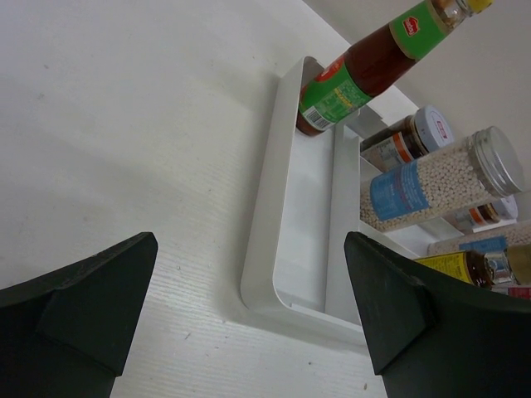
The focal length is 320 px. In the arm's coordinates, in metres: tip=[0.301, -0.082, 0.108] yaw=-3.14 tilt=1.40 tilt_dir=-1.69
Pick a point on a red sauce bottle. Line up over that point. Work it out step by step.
Red sauce bottle: pixel (375, 62)
Going straight down, the gripper lands at: (166, 280)
Gap right in the picture ≈ 0.114 m
Gap up in the picture ≈ 0.184 m
Picture right, in the arm's axes = (cos(yaw), sin(yaw)) = (cos(-3.14), sin(-3.14)) = (-1.000, -0.002)
Picture up, in the arm's axes = (-sin(yaw), cos(yaw)) = (0.002, -1.000)
Move = gap right × picture right + gap up × picture up = 0.114 × (-1.000, -0.002) + 0.184 × (0.002, -1.000) = (-0.114, -0.184) m
New position = tip + move = (0.301, -0.082) + (-0.114, -0.184) = (0.187, -0.266) m
Length of the move = √((-0.114)² + (-0.184)²) = 0.216 m
Lined up to begin with (within 0.02 m)? 0.216 ≥ 0.02, so no
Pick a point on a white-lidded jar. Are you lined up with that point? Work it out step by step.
White-lidded jar: pixel (465, 220)
Going straight down, the gripper lands at: (166, 280)
Gap right in the picture ≈ 0.381 m
Gap up in the picture ≈ 0.127 m
Picture right, in the arm's axes = (cos(yaw), sin(yaw)) = (cos(-3.14), sin(-3.14)) = (-1.000, -0.002)
Picture up, in the arm's axes = (-sin(yaw), cos(yaw)) = (0.002, -1.000)
Move = gap right × picture right + gap up × picture up = 0.381 × (-1.000, -0.002) + 0.127 × (0.002, -1.000) = (-0.381, -0.128) m
New position = tip + move = (0.301, -0.082) + (-0.381, -0.128) = (-0.080, -0.210) m
Length of the move = √((-0.381)² + (-0.128)²) = 0.402 m
Lined up (within 0.02 m)? 0.402 ≥ 0.02, so no
